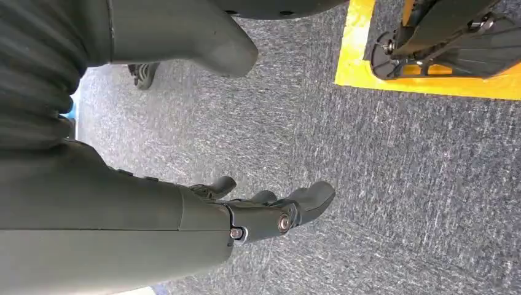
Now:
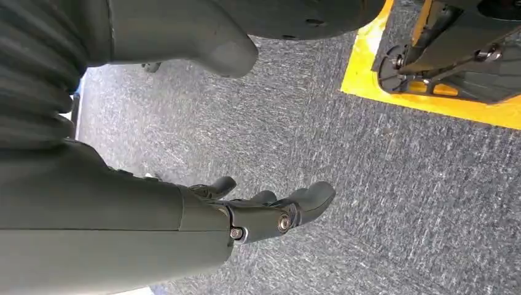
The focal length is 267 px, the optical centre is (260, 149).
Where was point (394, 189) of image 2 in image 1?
[400, 175]
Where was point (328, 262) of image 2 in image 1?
[342, 256]
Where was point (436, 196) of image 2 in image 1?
[443, 176]
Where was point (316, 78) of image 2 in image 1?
[309, 74]
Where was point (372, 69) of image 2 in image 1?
[364, 59]
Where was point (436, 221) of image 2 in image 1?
[446, 202]
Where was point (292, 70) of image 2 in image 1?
[285, 70]
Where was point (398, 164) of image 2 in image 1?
[401, 149]
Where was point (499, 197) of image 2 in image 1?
[507, 170]
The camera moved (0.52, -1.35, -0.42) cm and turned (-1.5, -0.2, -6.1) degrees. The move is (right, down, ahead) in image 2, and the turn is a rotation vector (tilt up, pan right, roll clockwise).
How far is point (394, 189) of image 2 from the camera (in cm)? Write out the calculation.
In image 1: (400, 175)
Lens distortion: small
With the camera's turn undone = (400, 175) rotated by (1.5, 0.2, 6.1) degrees = (398, 183)
Parallax in y = 183 − 189 = -6 px, too small to triangulate
Estimated depth ≈ 55.8 cm
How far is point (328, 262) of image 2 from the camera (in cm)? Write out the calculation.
In image 1: (342, 256)
Lens distortion: small
With the camera's turn undone = (342, 256) rotated by (1.5, 0.2, 6.1) degrees = (331, 256)
Parallax in y = 256 − 262 = -6 px, too small to triangulate
Estimated depth ≈ 66.6 cm
